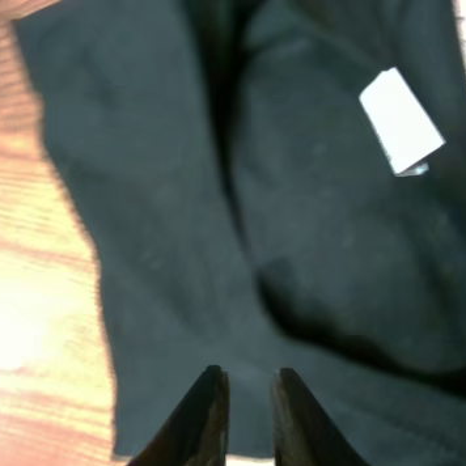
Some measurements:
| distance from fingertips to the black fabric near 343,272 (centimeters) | 10 |
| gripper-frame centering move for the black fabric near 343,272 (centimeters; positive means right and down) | (4, 2) |
